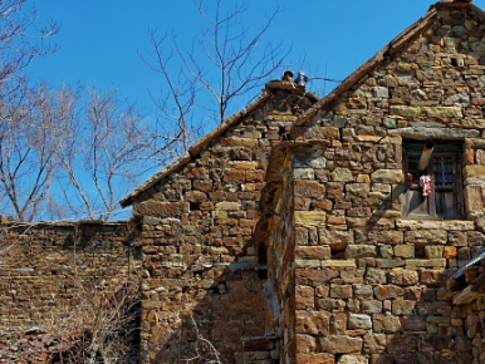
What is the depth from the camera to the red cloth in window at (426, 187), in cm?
875.0
